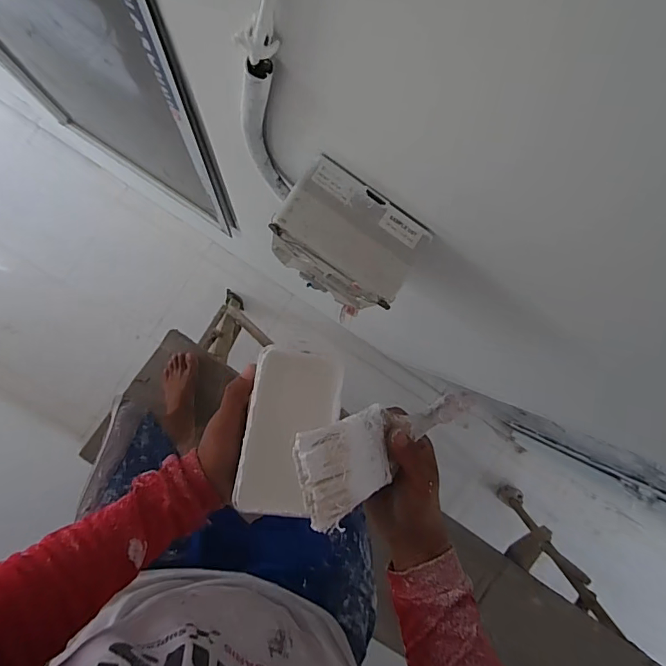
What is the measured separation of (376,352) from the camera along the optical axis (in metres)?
2.15

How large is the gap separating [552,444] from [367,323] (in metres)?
1.00

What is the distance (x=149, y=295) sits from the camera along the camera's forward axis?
2319 mm

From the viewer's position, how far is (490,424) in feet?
8.41

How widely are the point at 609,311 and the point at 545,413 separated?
439 millimetres

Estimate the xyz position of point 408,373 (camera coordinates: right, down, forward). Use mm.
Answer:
(338, 183, 2084)

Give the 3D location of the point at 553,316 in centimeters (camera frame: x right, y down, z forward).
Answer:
(66.3, -5.0, 139.4)

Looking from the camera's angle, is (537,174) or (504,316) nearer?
(537,174)

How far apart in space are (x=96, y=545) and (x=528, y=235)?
1401mm

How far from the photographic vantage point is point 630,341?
3.742 ft

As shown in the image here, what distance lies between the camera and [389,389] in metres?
2.12

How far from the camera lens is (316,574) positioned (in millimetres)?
641

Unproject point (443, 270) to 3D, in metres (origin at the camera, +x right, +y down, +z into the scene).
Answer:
(0.412, -0.232, 1.725)

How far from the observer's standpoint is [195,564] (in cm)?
61.0

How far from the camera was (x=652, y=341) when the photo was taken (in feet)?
3.52

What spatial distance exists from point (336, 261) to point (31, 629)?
1.243 ft

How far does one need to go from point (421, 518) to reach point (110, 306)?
7.541ft

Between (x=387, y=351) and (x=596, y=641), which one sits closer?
(x=596, y=641)

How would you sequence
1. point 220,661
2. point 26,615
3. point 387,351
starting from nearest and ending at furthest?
point 220,661 → point 26,615 → point 387,351

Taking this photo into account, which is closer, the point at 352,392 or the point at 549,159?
the point at 549,159

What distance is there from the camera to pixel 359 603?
0.65m

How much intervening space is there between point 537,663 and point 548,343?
0.94 m

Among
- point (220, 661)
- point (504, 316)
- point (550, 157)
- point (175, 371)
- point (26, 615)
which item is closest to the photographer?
point (220, 661)
